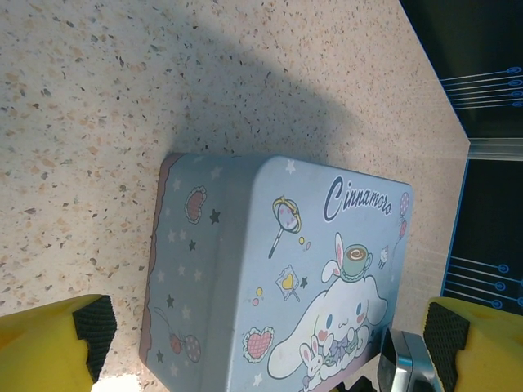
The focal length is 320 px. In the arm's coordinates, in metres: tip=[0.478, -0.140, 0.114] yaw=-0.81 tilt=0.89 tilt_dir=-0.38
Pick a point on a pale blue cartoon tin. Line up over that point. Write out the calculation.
Pale blue cartoon tin: at (278, 269)
Going straight down, the gripper lands at: (118, 244)
Error right in the image: about 0.035 m
Error up in the image: about -0.003 m
Image right, in the arm's axes = (cos(yaw), sin(yaw)) = (cos(-0.81), sin(-0.81)) = (0.689, -0.724)
Image up, in the arm's axes = (-sin(yaw), cos(yaw)) = (0.724, 0.689)
Move = error right * image right + error up * image up = 0.035 * (0.689, -0.724) + (-0.003) * (0.724, 0.689) = (0.022, -0.027) m
Goal = tip + move = (0.478, -0.140) + (0.022, -0.027) = (0.500, -0.167) m
Distance to move = sqrt(0.022^2 + (-0.027)^2) = 0.035 m
Lined up before moving (within 0.02 m)? 0.035 >= 0.02, so no
